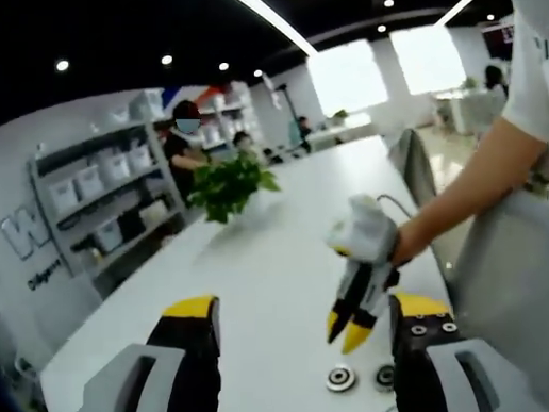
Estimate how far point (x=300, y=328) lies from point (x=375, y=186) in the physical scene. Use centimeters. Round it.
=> Best guess: 61 cm.
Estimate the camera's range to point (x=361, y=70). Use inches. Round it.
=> 164 in, roughly.
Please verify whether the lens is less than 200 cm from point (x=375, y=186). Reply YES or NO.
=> YES
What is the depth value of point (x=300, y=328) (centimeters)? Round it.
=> Around 36 cm.
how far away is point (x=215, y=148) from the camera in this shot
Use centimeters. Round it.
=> Estimated at 348 cm.
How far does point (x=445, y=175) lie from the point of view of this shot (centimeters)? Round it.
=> Approximately 214 cm.
